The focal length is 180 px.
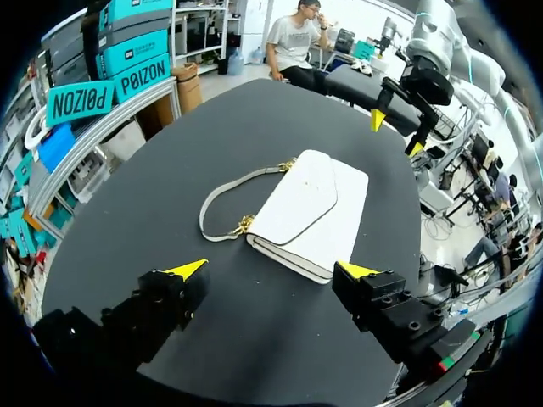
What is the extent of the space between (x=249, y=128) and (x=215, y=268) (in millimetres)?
334

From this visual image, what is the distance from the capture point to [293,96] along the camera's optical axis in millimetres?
580

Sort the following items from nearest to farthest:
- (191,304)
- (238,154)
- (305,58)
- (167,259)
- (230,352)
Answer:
1. (191,304)
2. (230,352)
3. (167,259)
4. (238,154)
5. (305,58)

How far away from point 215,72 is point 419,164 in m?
4.067

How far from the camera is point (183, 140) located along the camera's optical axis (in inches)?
14.65

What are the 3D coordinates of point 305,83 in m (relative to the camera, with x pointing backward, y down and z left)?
(-1.254, -0.992, -0.283)

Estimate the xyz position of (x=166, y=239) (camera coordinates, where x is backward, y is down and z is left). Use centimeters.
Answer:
(-24.2, 5.9, 16.3)

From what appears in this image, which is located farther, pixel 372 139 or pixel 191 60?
pixel 191 60

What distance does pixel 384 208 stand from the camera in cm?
32.7

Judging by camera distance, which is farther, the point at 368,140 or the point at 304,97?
the point at 304,97

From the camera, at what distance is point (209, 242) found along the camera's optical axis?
251 mm

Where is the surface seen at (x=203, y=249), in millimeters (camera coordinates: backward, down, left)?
(-243, 70, 99)

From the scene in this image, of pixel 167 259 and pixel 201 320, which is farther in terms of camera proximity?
pixel 167 259

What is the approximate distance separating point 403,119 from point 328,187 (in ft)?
3.282

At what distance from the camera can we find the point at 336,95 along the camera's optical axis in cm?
91.9

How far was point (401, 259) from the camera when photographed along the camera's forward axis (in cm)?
26.3

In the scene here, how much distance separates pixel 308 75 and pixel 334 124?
1.139 metres

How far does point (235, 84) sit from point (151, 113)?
2.069 meters

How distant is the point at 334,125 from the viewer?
0.488 m

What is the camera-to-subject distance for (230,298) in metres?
0.210

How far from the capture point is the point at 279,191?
0.255 meters

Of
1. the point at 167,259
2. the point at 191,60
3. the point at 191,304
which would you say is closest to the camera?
the point at 191,304

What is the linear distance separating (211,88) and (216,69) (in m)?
1.155
